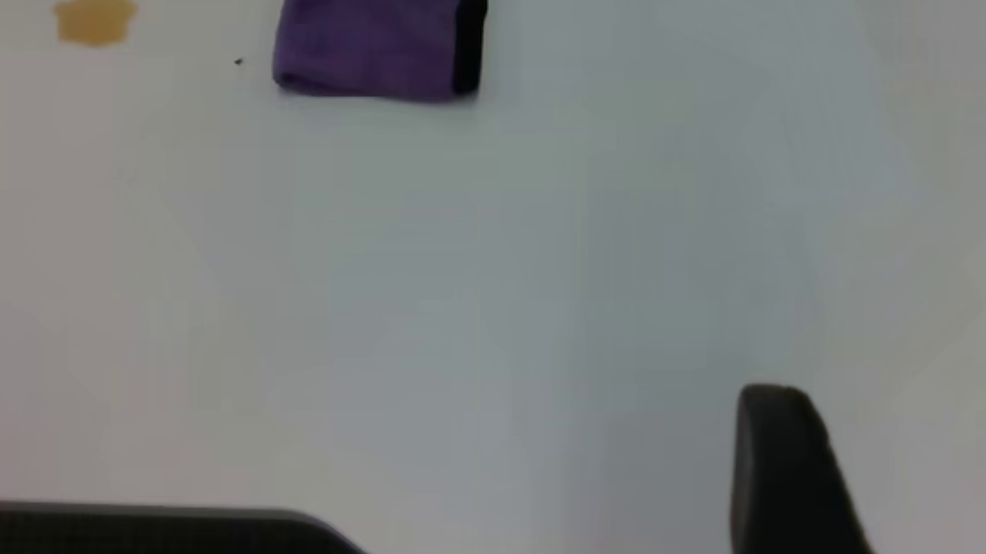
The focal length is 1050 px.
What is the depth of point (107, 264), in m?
0.520
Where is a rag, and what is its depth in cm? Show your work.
Position in the image: (380, 18)
Opposite edges: (284, 1), (486, 15)
Size in pixels = √((486 − 284)² + (15 − 1)²) = 202 px
Real size ≈ 11.3 cm
Distance = focal length × real size / size in pixels = 1050 × 11.3 / 202 = 58.7 cm
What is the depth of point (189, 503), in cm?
46.5
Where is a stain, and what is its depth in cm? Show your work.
Position in the image: (97, 18)
Opposite edges: (56, 18), (132, 18)
Size in pixels = 132 − 56 = 76 px
Real size ≈ 4.2 cm
Distance = focal length × real size / size in pixels = 1050 × 4.2 / 76 = 58.0 cm
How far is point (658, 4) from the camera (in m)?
0.610
